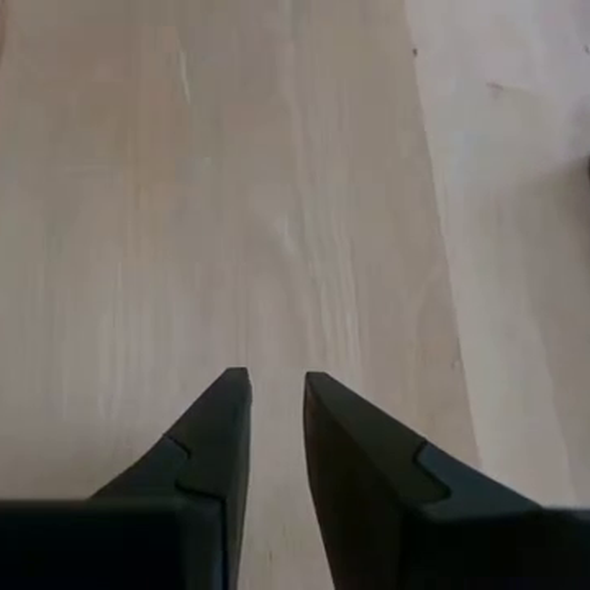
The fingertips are 7 cm off the table.
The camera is 17 cm above the table.
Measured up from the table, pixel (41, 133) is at 0 cm.
